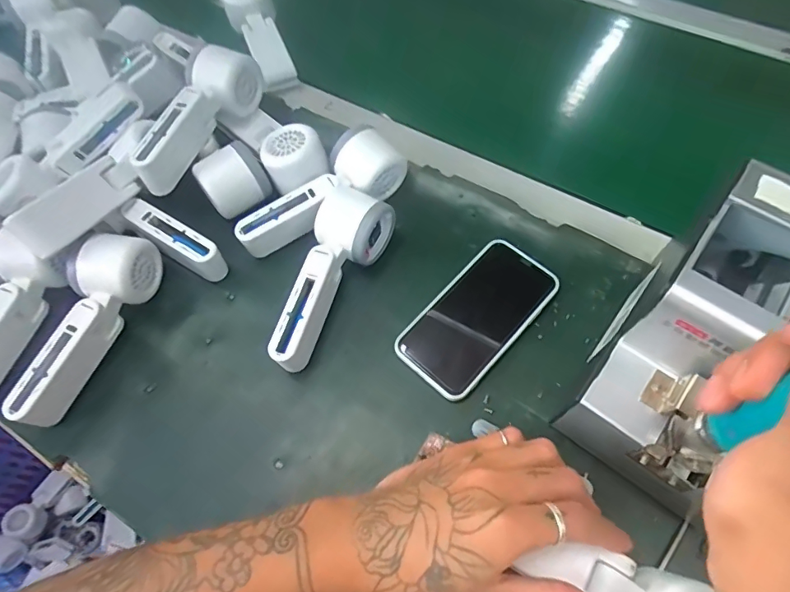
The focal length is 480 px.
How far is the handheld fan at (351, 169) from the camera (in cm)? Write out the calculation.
Edges: (255, 257), (390, 143)
True size across the line of sight ≈ 16.1 cm
Apparent size = sqrt((390 - 255)^2 + (257 - 143)^2) = 177 px
Depth = focal length * true size / apparent size = 480 * 16.1 / 177 = 43.7 cm
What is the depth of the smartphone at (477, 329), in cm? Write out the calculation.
Edges: (529, 257), (423, 379)
True size across the line of sight ≈ 13.8 cm
Apparent size = sqrt((529 - 423)^2 + (379 - 257)^2) = 162 px
Depth = focal length * true size / apparent size = 480 * 13.8 / 162 = 40.9 cm
